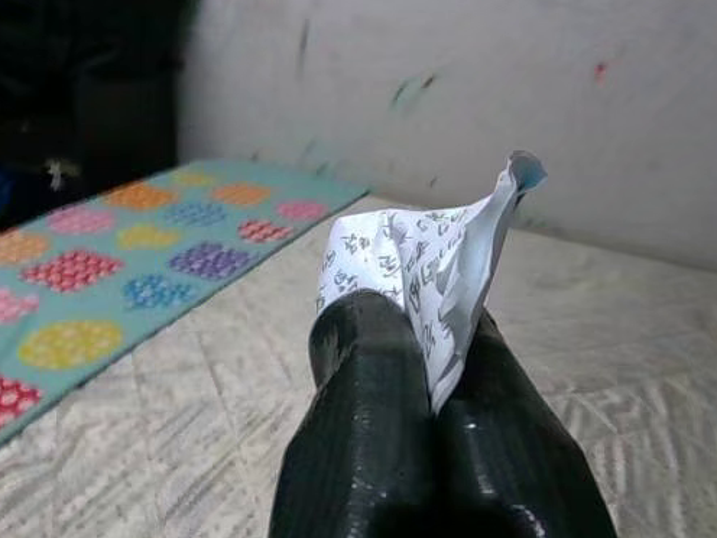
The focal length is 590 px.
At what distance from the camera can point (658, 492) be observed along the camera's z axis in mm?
690

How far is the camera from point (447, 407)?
6.5cm

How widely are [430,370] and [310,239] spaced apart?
1228 millimetres

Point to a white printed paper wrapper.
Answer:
(422,256)

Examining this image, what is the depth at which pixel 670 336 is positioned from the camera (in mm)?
1046

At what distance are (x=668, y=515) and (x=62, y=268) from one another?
1007mm

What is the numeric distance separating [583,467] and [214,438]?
0.690 m

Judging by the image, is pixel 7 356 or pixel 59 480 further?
pixel 7 356

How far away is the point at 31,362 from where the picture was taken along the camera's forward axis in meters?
0.805

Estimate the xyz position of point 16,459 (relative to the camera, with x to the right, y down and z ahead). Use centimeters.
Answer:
(-38.1, 21.2, 65.0)

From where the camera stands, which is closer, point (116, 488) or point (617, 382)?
point (116, 488)

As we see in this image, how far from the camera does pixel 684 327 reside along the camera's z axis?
3.547ft

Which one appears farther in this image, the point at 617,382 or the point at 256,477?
the point at 617,382

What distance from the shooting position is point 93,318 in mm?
917

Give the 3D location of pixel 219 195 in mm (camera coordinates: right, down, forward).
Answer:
(-342, -177, 1452)

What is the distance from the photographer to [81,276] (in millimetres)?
1030

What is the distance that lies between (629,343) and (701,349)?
131mm

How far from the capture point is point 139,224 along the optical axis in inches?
49.43
